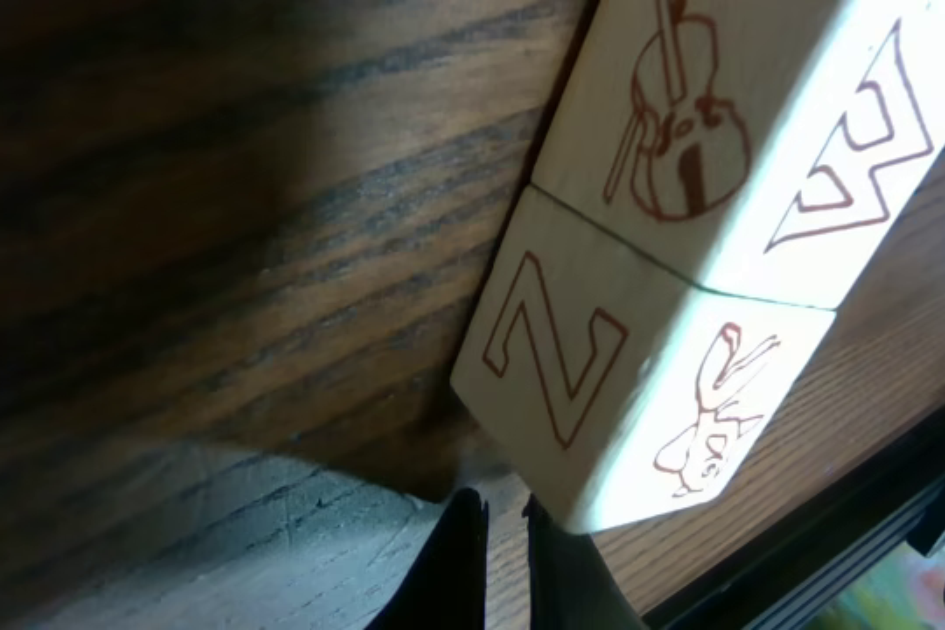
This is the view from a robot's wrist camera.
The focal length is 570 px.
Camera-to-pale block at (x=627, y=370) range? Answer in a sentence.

The depth is 5.5 centimetres.

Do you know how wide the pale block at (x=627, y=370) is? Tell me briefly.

3.8 centimetres wide.

